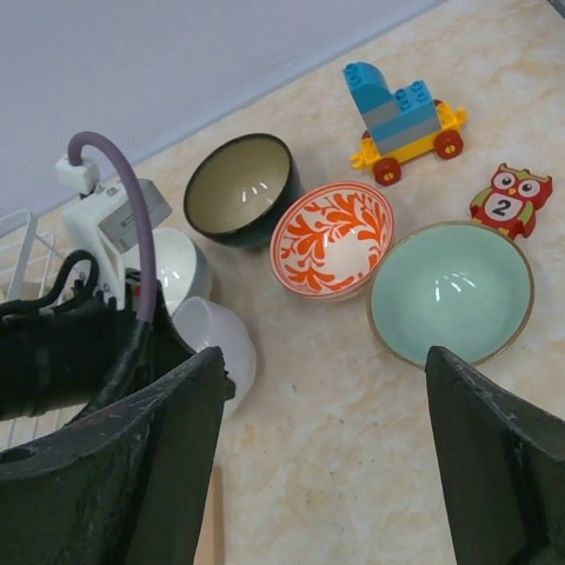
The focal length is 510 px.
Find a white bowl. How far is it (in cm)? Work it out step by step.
Pixel: (207, 324)
Edges: (193, 296), (245, 394)
Apparent span = sqrt((245 - 193)^2 + (394 - 296)^2) = 111 px
Real span: about 9.5 cm
Depth = focal length * real span / apparent span = 510 * 9.5 / 111 = 43.6 cm
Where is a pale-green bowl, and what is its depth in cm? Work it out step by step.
Pixel: (453, 287)
Edges: (370, 297), (533, 289)
Apparent span = sqrt((533 - 370)^2 + (297 - 289)^2) = 163 px
Real span: about 11.8 cm
Depth = focal length * real span / apparent span = 510 * 11.8 / 163 = 36.9 cm
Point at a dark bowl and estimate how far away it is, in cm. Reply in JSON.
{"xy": [243, 188], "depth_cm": 54.3}
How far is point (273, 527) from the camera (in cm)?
40.1
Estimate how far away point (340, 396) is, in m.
0.43
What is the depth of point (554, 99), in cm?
48.6
